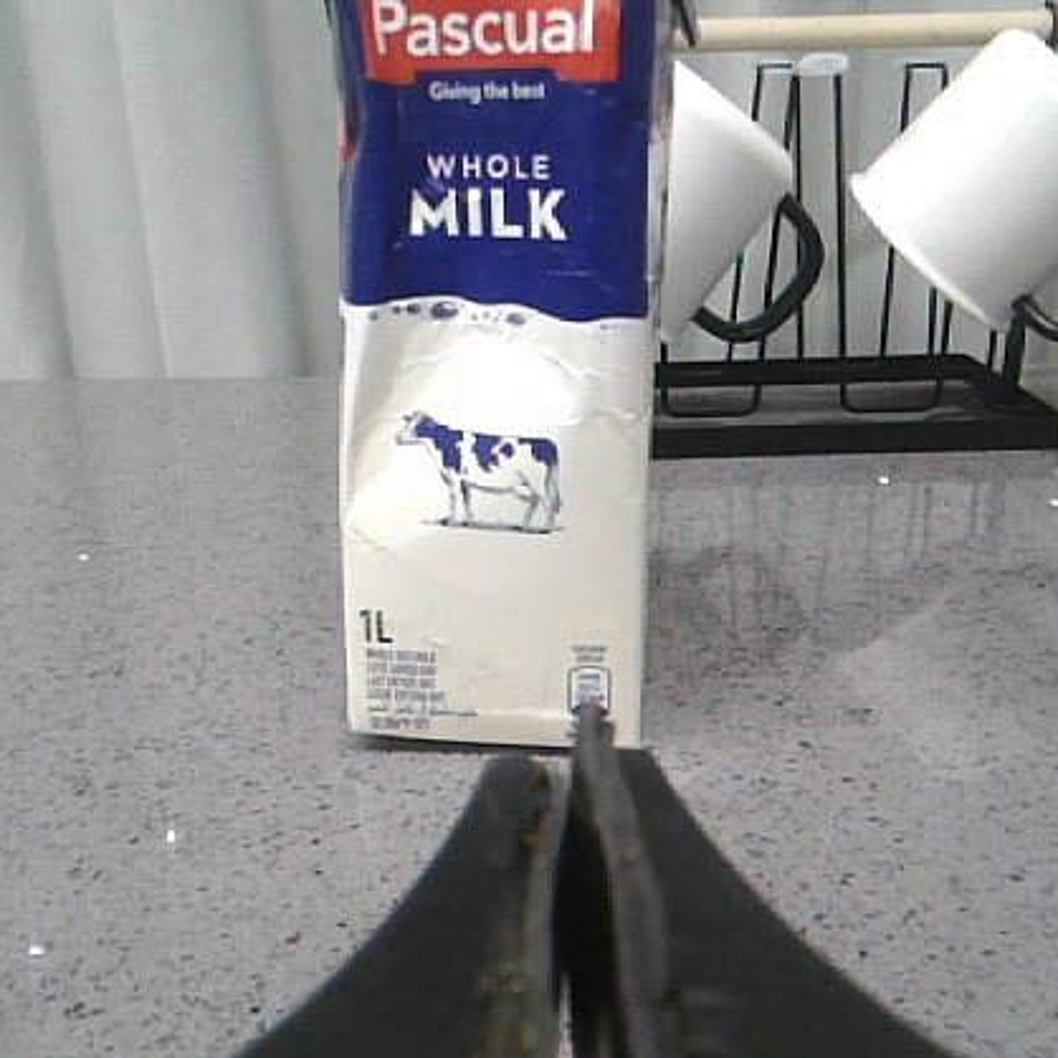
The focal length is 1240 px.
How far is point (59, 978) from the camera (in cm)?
24.2
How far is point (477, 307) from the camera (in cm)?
27.6
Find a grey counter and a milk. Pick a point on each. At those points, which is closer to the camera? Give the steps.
Grey counter: pixel (56, 763), depth ≈ 31.7 cm
Milk: pixel (497, 380), depth ≈ 27.9 cm
Comparison: 27.9 < 31.7
Answer: milk
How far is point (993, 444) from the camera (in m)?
0.550
